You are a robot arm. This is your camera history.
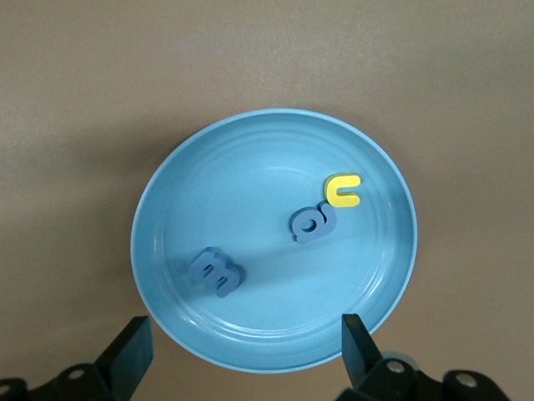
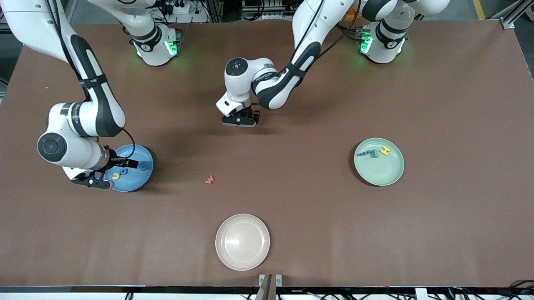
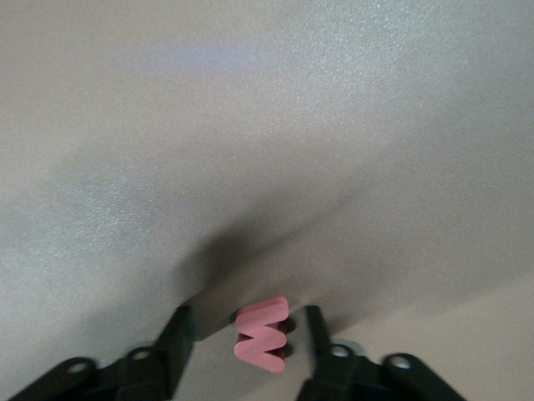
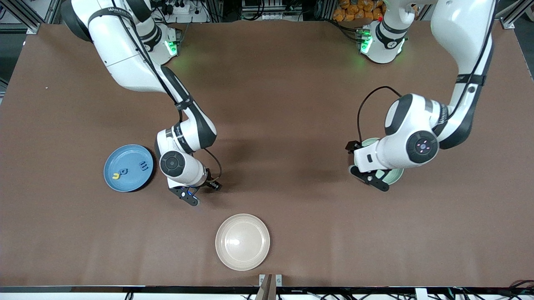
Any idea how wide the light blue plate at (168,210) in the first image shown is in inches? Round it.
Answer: 8 inches
